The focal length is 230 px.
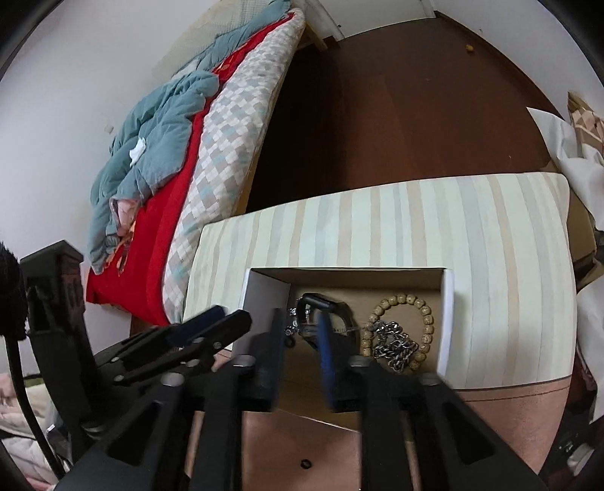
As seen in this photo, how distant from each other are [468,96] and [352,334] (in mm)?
1115

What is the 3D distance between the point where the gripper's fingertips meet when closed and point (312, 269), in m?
0.067

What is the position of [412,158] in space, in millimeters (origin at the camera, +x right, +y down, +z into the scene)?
(407, -358, 724)

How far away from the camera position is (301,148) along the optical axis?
105.7 cm

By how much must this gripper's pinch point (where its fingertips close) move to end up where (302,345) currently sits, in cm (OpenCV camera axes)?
(0.1, 6.3, 11.9)

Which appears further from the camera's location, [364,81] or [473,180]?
[364,81]

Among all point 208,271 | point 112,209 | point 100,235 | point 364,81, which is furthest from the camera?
point 364,81

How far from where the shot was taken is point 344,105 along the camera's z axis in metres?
1.005

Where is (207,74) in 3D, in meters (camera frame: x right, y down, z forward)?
(-0.345, -0.673, 0.609)

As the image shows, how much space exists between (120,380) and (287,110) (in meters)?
1.536

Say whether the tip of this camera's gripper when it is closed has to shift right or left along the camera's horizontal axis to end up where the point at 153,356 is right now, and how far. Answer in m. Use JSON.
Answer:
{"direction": "left", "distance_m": 0.119}

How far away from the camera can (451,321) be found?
0.118m

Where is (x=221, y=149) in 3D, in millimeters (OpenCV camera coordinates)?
(-189, -258, 495)

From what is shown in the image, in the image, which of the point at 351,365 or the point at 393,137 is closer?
the point at 351,365

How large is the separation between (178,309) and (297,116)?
1.226 meters

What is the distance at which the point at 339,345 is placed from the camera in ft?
0.299

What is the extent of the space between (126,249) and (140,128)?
1.749ft

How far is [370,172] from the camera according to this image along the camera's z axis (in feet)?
2.647

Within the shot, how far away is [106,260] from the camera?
82.2 centimetres

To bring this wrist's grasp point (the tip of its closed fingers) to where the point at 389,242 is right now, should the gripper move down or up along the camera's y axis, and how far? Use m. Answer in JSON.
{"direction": "up", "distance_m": 0.051}

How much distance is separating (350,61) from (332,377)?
174.8 centimetres

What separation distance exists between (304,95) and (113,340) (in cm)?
229.5

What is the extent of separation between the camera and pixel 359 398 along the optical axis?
62 millimetres

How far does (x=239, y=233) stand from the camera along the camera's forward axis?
36.7cm

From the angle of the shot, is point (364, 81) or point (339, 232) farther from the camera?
point (364, 81)

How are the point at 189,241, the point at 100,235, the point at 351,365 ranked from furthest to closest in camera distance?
the point at 100,235 > the point at 189,241 > the point at 351,365

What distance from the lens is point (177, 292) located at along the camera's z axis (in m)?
0.397
